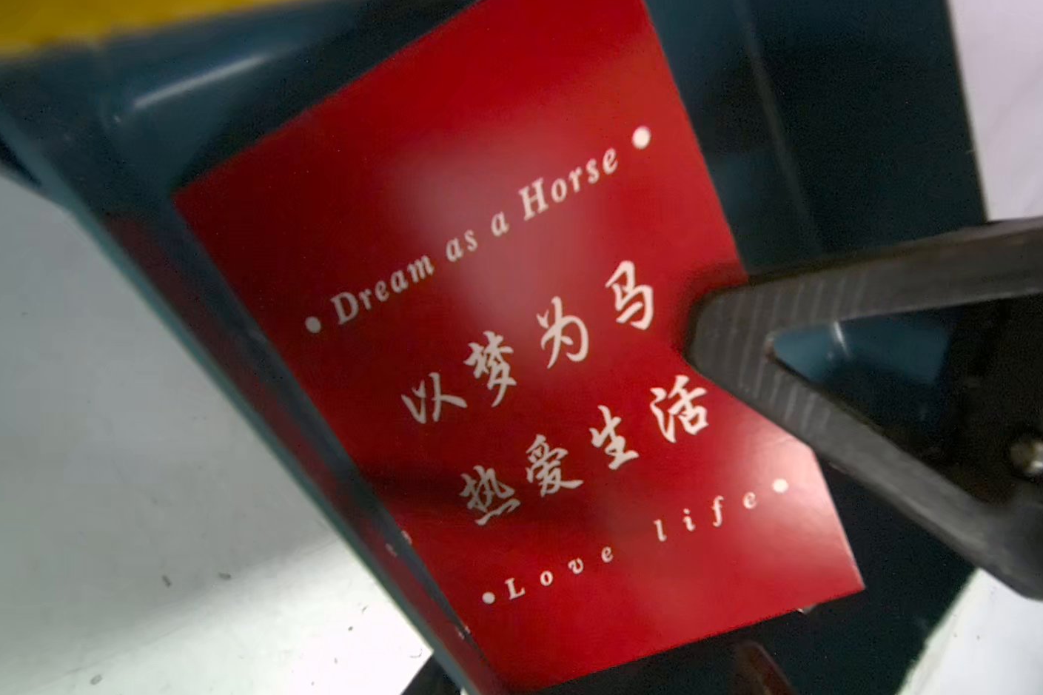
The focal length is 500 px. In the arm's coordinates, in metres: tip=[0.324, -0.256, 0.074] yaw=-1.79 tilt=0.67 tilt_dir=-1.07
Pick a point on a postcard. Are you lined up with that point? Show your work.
Postcard: pixel (504, 400)
Where the gripper would land if it went straight down: (520, 600)
Gap right in the image: about -0.007 m
Gap up in the image: about 0.047 m
Image right, in the arm's axes = (cos(yaw), sin(yaw)) = (cos(-1.79), sin(-1.79)) = (-0.217, -0.976)
Image up, in the arm's axes = (-sin(yaw), cos(yaw)) = (0.976, -0.217)
Move = gap right * image right + gap up * image up = -0.007 * (-0.217, -0.976) + 0.047 * (0.976, -0.217) = (0.047, -0.003) m
Goal = tip + move = (0.324, -0.256) + (0.047, -0.003) = (0.371, -0.259) m
Length of the move = sqrt(0.047^2 + (-0.003)^2) = 0.047 m
Lined up (within 0.02 m)? 0.047 >= 0.02, so no
